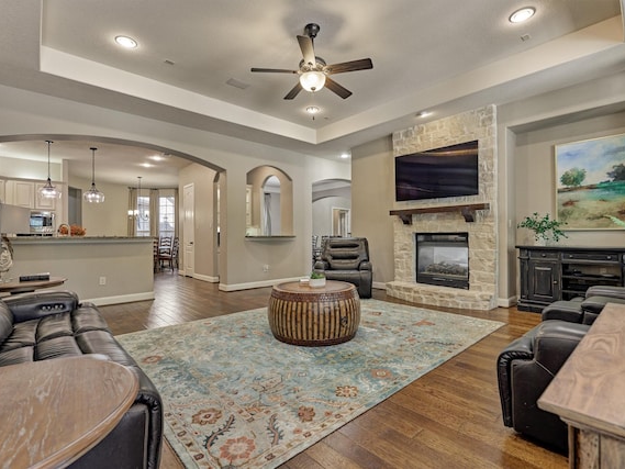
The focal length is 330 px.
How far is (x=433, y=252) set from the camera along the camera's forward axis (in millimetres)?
5440

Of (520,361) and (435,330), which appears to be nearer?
(520,361)

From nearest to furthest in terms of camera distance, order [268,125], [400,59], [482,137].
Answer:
[400,59]
[482,137]
[268,125]

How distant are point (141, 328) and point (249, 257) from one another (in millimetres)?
2826

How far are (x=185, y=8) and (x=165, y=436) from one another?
11.1ft

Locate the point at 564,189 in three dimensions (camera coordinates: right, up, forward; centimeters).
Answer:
(337, 60, 438)

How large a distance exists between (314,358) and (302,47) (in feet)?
8.91

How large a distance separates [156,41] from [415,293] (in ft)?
15.2

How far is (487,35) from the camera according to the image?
3.44 metres

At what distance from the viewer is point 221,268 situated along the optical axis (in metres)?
6.34

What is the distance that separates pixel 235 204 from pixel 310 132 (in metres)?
2.00

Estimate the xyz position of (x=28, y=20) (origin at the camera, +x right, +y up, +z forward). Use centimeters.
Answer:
(-236, 178, 275)

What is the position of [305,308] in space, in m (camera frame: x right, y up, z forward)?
(-0.06, -0.65, 2.90)

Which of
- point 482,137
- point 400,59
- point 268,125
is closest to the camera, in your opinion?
point 400,59

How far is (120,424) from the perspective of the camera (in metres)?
0.97

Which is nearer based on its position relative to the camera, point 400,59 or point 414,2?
point 414,2

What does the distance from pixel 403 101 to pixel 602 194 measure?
286cm

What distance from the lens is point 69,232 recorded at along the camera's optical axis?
5351 mm

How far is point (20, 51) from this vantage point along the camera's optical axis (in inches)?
125

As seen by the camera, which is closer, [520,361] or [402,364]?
[520,361]

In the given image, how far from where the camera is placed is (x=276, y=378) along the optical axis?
2371 mm

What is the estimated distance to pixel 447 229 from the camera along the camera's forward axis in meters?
5.15

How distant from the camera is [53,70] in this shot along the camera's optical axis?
3605 millimetres
